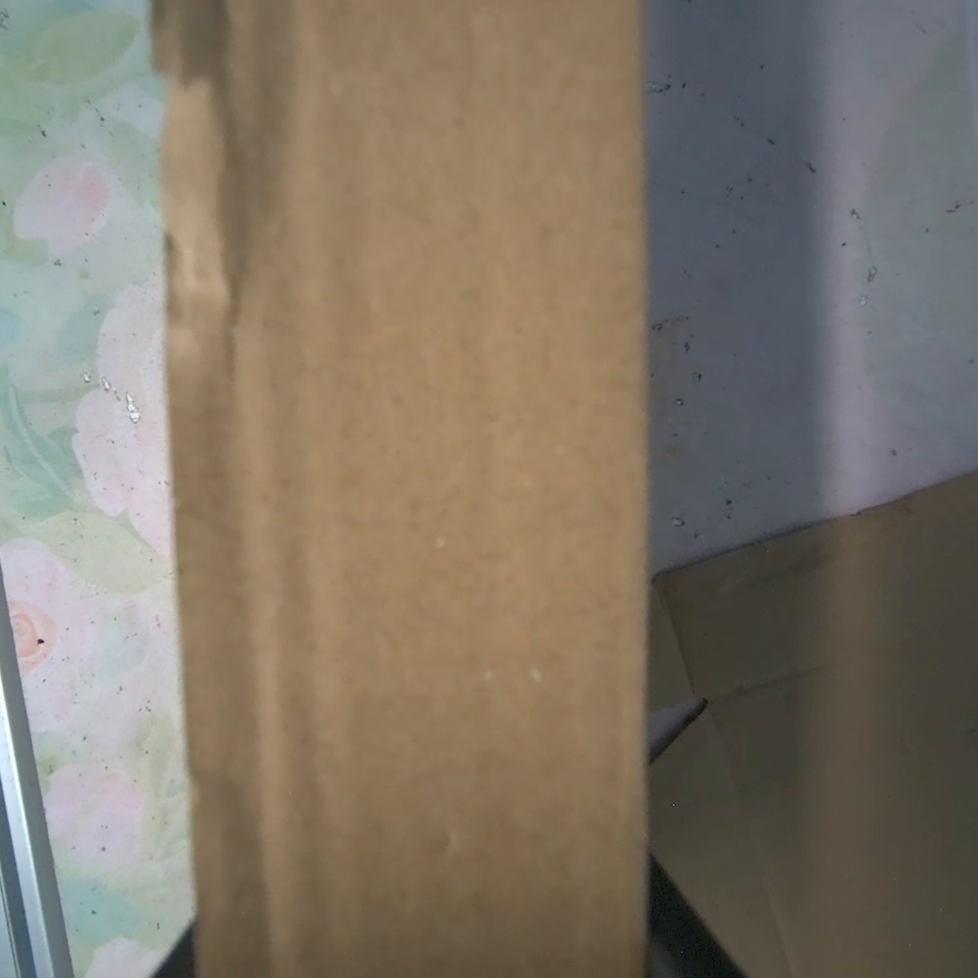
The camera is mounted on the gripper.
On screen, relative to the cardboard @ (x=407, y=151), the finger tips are lower.
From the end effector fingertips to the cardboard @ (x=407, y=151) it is 9.3 cm.
